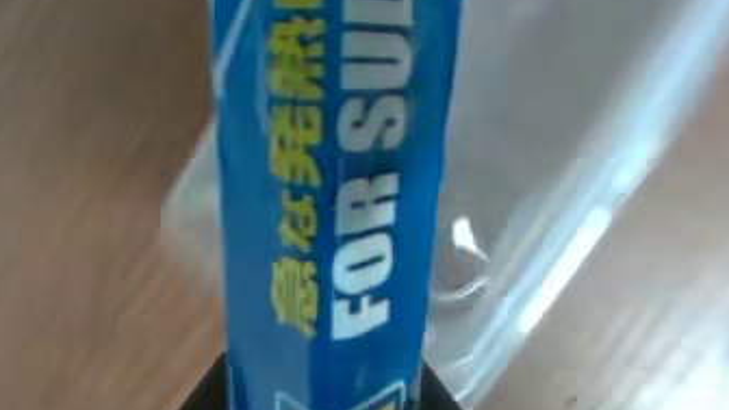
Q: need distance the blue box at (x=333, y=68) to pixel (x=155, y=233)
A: 33.8 cm.
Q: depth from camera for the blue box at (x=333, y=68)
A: 5.3 cm.
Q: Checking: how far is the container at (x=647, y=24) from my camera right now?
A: 31.7 cm.
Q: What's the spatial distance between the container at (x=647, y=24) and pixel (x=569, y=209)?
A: 8.9 cm.
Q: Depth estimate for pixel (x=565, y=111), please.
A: 32.6 cm.
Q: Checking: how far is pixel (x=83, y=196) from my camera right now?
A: 37.9 cm.
